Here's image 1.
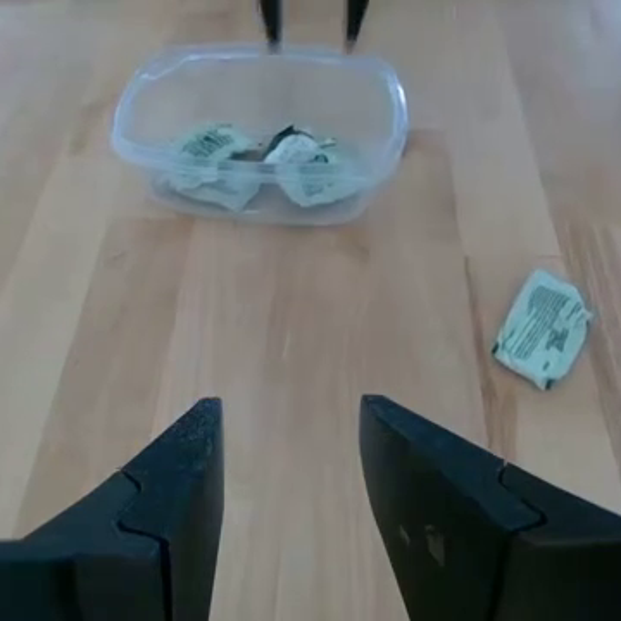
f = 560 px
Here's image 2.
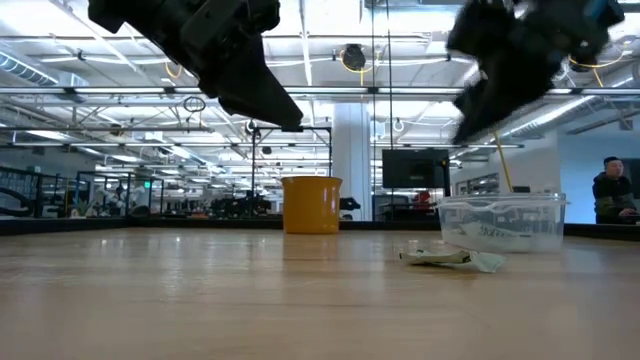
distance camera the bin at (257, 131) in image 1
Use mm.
333 mm
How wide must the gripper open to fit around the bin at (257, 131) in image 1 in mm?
98 mm
